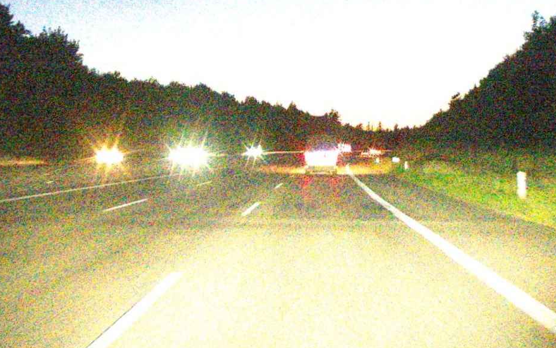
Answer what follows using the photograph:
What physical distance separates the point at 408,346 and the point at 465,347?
45 cm

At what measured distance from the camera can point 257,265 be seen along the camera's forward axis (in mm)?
12522

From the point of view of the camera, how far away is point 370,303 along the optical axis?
9.66m

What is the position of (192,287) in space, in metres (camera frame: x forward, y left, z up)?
(10.58, 0.92, -1.17)

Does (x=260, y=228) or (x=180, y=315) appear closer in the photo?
(x=180, y=315)

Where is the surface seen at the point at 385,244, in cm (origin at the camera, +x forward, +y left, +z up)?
(1530, -172, -107)

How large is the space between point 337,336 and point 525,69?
224 ft

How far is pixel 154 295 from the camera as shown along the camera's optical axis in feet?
32.8

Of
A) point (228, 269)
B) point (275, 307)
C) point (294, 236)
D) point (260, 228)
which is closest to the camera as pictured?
point (275, 307)

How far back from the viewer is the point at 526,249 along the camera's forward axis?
1490cm

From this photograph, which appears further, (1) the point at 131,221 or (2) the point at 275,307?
(1) the point at 131,221

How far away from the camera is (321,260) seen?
13204mm

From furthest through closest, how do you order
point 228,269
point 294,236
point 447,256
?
1. point 294,236
2. point 447,256
3. point 228,269

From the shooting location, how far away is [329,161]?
59518mm

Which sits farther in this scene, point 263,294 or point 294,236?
point 294,236

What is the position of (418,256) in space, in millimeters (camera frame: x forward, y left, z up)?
(13792, -2021, -1121)

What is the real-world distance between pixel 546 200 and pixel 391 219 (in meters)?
3.91

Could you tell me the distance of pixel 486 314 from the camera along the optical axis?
8.96 meters

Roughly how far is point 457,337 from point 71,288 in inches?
178

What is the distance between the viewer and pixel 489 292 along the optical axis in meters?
10.4

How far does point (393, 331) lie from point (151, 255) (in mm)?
6151

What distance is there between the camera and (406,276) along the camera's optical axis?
11.6 m

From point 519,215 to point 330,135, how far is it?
36490 mm
